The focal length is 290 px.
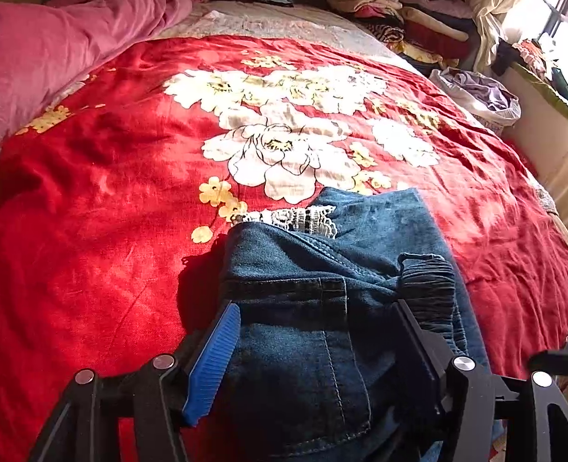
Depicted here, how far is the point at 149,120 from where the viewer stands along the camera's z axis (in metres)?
0.259

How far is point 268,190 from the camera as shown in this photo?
0.249 meters

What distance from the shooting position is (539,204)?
369mm

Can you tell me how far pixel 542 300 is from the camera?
234mm

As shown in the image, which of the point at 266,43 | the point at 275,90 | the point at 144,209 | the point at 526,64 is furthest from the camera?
the point at 526,64

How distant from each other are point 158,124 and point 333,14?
156.9 cm

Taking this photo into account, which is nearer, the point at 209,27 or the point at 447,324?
the point at 447,324

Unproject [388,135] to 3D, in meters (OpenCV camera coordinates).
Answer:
(0.142, -0.133, 0.363)

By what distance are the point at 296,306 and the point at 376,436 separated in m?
0.082

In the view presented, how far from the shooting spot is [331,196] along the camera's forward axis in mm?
232

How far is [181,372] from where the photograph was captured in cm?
7.5

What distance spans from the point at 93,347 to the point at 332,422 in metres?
0.146

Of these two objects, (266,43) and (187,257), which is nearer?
(187,257)

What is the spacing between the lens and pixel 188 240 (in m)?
0.205

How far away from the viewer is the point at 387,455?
102mm

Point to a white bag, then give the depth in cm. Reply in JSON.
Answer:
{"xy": [486, 102], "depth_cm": 118.0}

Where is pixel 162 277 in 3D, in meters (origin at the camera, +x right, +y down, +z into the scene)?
(-0.082, 0.031, 0.181)

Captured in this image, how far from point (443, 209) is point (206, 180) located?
247 mm
